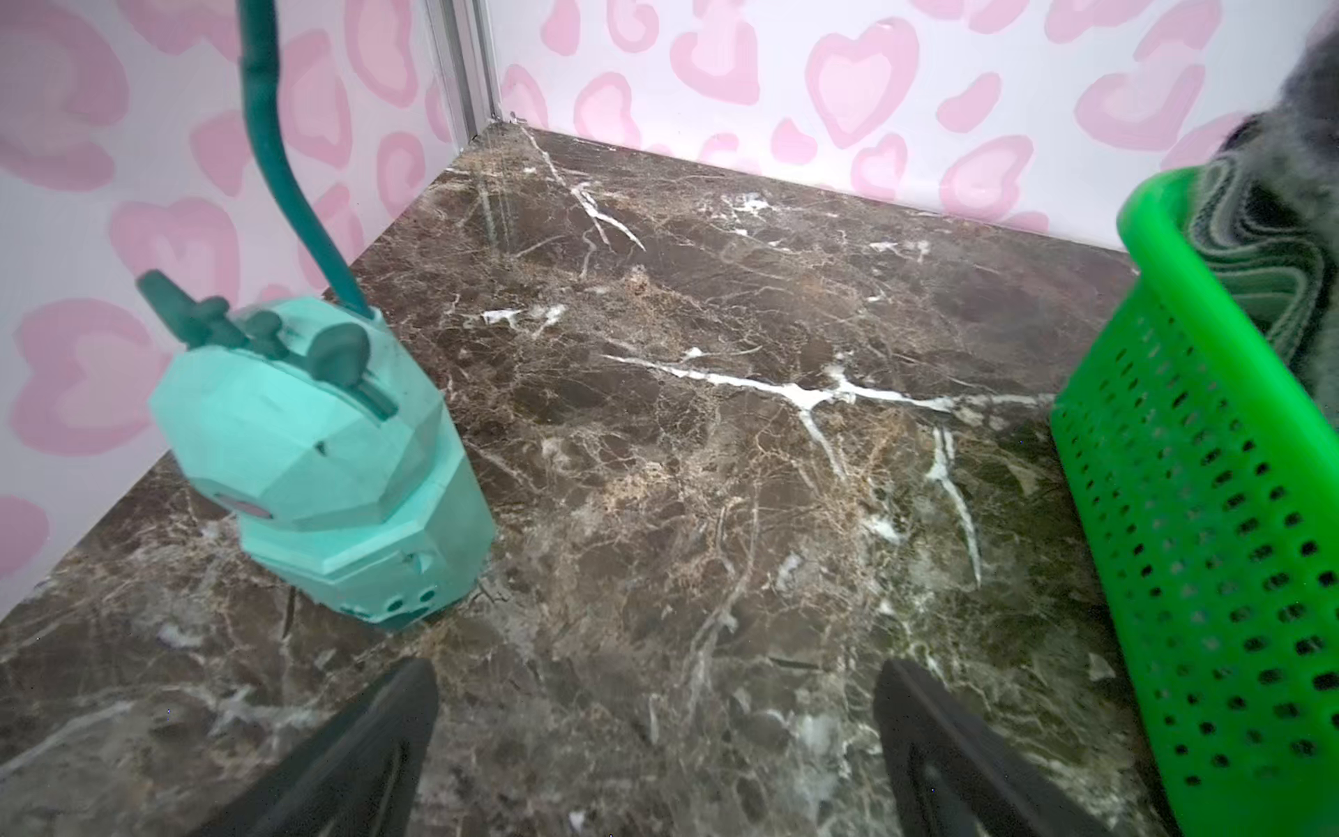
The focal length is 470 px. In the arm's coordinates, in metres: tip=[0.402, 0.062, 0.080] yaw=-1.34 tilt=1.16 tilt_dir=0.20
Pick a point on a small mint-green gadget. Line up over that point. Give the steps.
Small mint-green gadget: at (319, 464)
Spot straight below the gripper: (642, 734)
Error right in the image ≈ -0.073 m
Error up in the image ≈ 0.036 m
Image right, in the arm's axes = (cos(yaw), sin(yaw)) = (cos(-1.34), sin(-1.34)) = (0.229, -0.973)
Image up, in the arm's axes = (-sin(yaw), cos(yaw)) = (0.973, 0.229)
Move = error right × image right + error up × image up = -0.073 × (0.229, -0.973) + 0.036 × (0.973, 0.229) = (0.018, 0.079) m
Goal = tip + move = (0.402, 0.062) + (0.018, 0.079) = (0.420, 0.141) m
Distance to move = √(0.018² + 0.079²) = 0.081 m
Lined up already (within 0.02 m)? 0.081 ≥ 0.02, so no
